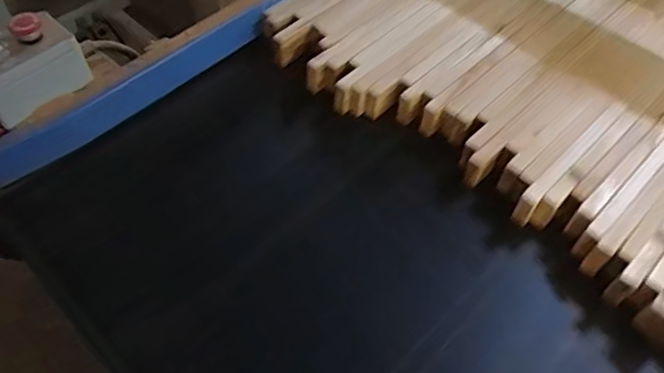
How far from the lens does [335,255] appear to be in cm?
65.5

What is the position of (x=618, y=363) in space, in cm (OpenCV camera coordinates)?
(29.9, 18.6, 60.6)

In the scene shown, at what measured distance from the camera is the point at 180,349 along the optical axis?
59.3 centimetres

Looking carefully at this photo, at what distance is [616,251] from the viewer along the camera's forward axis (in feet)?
2.045

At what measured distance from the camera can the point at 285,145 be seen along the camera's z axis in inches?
29.04

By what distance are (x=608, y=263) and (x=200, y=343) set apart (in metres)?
0.452

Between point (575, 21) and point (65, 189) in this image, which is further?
point (575, 21)

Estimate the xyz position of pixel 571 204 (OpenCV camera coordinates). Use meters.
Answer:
(0.276, 0.021, 0.664)

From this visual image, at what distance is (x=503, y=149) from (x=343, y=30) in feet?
0.939

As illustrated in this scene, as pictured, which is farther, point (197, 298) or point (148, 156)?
point (148, 156)

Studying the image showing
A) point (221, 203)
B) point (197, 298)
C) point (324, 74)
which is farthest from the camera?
point (324, 74)

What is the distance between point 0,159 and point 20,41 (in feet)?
0.488

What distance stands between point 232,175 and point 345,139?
0.538 feet

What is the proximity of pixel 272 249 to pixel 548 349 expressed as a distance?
0.315 meters

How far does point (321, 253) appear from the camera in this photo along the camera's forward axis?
652 millimetres

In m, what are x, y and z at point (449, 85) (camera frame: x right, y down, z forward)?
(0.156, -0.135, 0.762)

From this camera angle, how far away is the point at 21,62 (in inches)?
25.95

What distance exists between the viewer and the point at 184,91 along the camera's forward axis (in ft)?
2.691

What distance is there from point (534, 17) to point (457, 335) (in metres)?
0.504

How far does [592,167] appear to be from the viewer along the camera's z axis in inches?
27.01

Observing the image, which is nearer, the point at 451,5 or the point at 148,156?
the point at 148,156

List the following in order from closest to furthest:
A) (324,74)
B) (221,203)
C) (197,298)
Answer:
(197,298) < (221,203) < (324,74)

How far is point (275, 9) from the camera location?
0.844m
